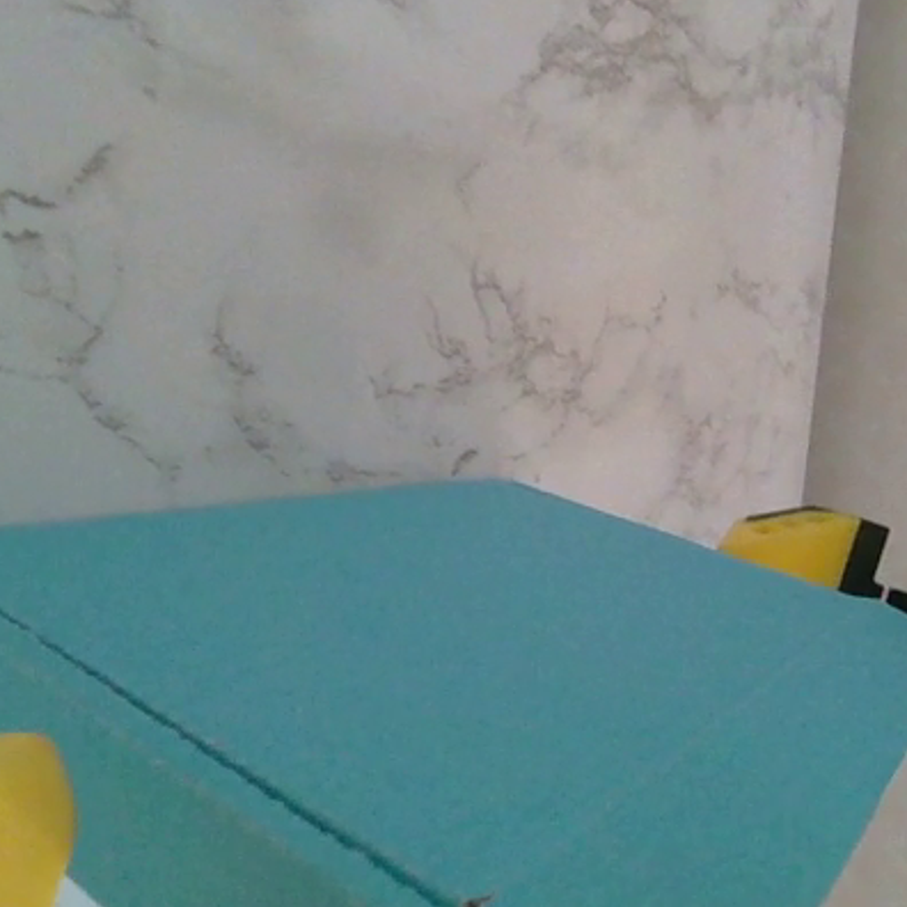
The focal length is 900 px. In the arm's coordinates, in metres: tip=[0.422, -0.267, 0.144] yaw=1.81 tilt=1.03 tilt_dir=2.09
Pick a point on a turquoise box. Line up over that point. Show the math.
Turquoise box: pixel (342, 718)
Spot straight below the gripper: (86, 627)
Offset right in the image ≈ 0.014 m
Offset up in the image ≈ -0.010 m
Image right, in the arm's axes = (cos(yaw), sin(yaw)) = (cos(1.81), sin(1.81)) = (-0.237, 0.972)
Image up, in the arm's axes = (-sin(yaw), cos(yaw)) = (-0.972, -0.237)
Move = offset right × image right + offset up × image up = 0.014 × (-0.237, 0.972) + (-0.010) × (-0.972, -0.237) = (0.006, 0.016) m
Goal = tip + move = (0.422, -0.267) + (0.006, 0.016) = (0.428, -0.251) m
Distance to move = √(0.006² + 0.016²) = 0.017 m
Lined up before moving (within 0.02 m)? 0.017 < 0.02, so yes
